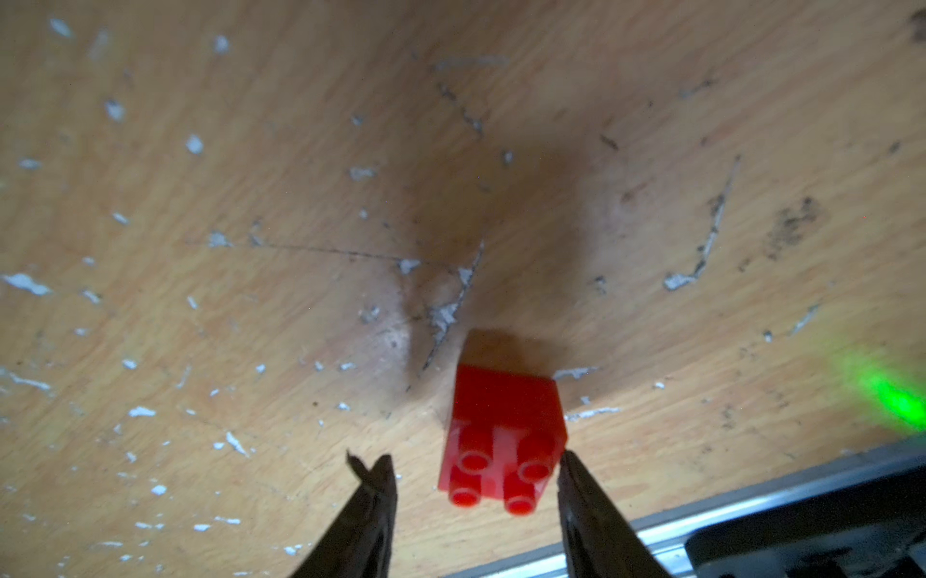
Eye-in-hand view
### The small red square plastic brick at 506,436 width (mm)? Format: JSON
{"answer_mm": 29}

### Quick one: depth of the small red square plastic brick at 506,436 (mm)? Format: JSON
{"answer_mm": 82}

